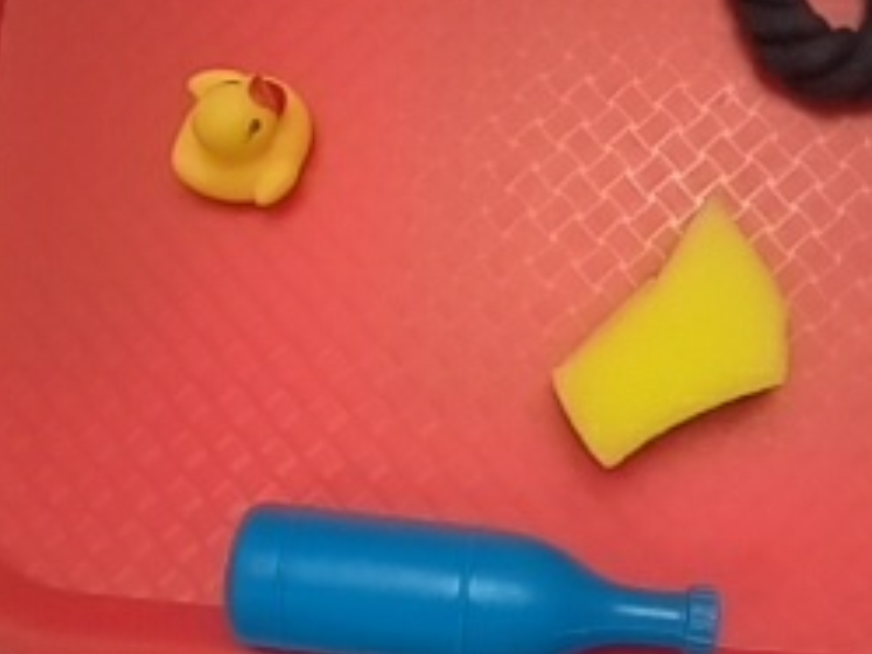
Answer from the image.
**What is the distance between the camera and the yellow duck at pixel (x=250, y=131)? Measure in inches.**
11in.

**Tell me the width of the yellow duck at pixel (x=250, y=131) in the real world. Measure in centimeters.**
3cm.

